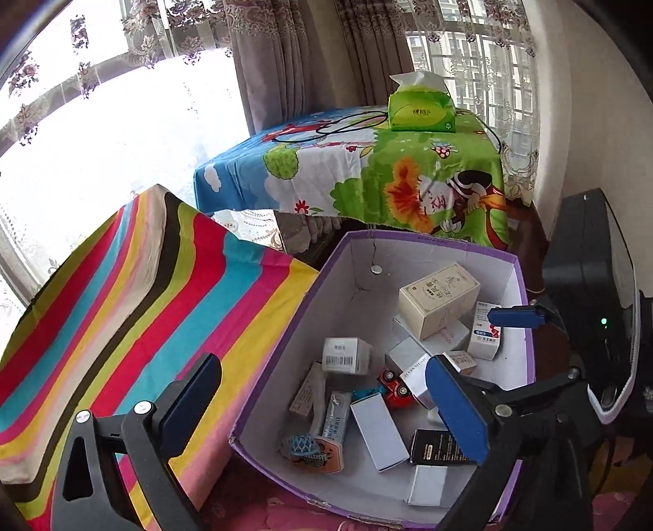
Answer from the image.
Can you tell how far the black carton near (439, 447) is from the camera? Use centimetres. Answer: Estimated at 18.9 centimetres.
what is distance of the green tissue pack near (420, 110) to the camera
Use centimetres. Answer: I'd estimate 35.4 centimetres.
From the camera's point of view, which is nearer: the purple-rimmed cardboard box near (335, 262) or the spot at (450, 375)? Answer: Pretty sure it's the spot at (450, 375).
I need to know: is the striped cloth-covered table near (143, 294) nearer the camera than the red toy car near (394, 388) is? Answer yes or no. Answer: no
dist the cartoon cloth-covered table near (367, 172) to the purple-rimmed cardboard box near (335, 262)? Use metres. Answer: That's roughly 0.164 metres.
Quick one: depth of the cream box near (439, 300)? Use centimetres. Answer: Roughly 25.8 centimetres.
